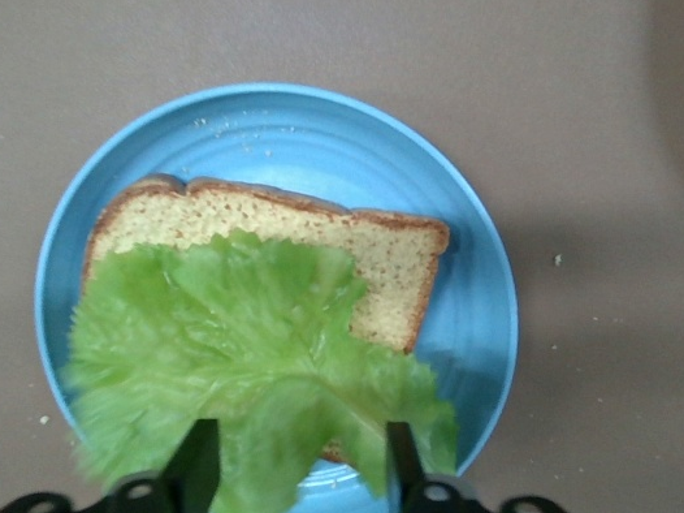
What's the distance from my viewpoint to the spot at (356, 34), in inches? Its depth is about 8.1 in.
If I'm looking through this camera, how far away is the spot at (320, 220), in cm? The depth is 19.7 cm.
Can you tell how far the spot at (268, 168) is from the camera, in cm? Its depth is about 21.1 cm.
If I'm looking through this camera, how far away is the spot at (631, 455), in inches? Looks like 9.1 in.
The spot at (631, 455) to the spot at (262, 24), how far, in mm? Close to 252 mm.
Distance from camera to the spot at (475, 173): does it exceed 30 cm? no
